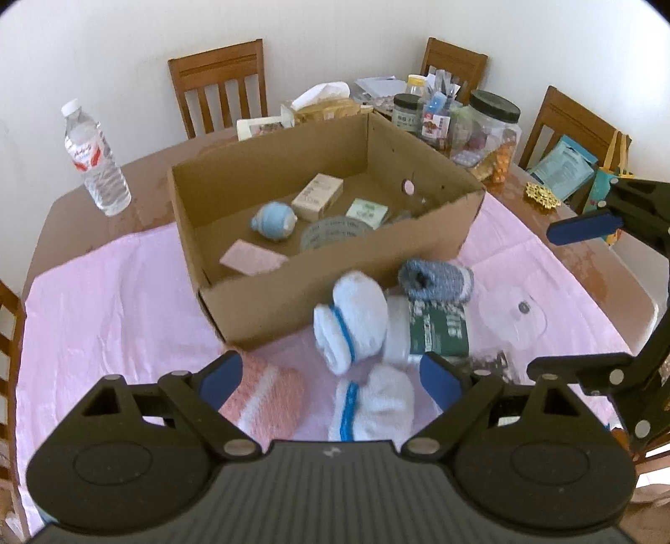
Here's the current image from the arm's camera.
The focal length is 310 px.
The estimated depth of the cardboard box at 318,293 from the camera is 262 mm.
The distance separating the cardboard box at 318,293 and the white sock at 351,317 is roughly 39 mm.
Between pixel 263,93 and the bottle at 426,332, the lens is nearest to the bottle at 426,332.
